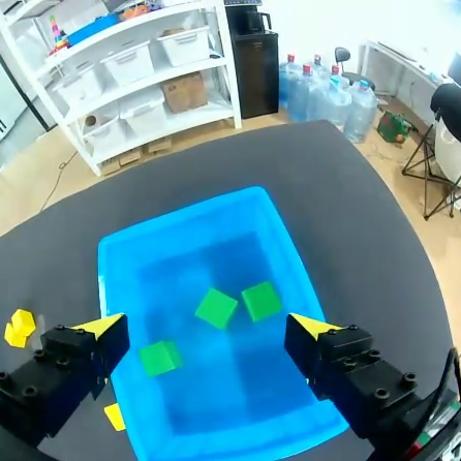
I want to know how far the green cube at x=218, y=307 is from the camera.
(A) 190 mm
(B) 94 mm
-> (A) 190 mm
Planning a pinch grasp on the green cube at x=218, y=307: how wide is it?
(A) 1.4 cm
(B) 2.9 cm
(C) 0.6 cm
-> (B) 2.9 cm
